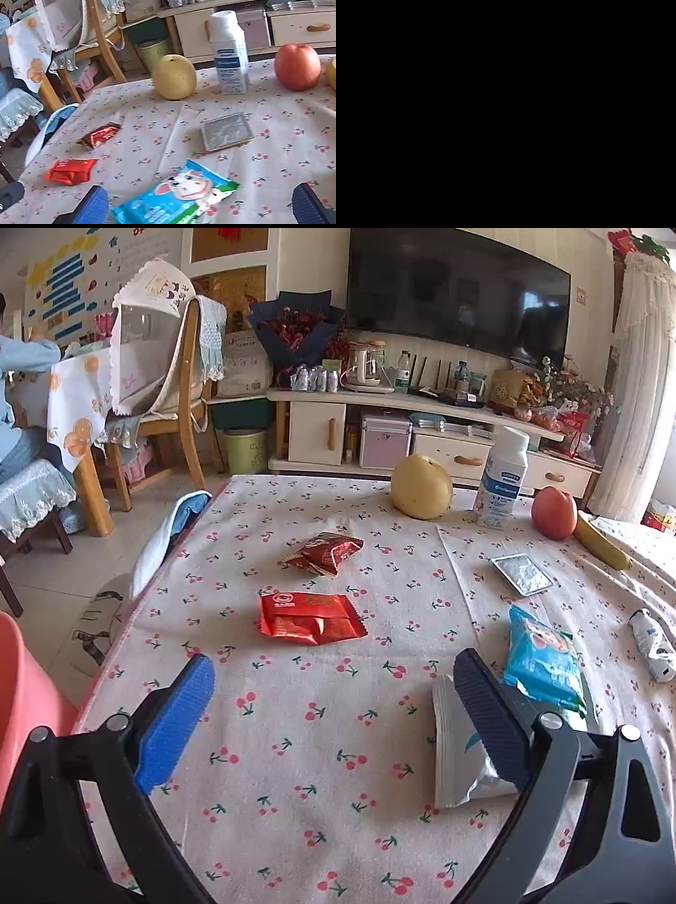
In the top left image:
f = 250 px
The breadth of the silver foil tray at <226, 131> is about 6.5 cm.
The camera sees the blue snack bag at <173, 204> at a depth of 22.6 cm.
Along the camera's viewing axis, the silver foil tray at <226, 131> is 32.7 cm out.
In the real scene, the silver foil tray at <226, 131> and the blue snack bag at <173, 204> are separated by 13.6 cm, point to point.
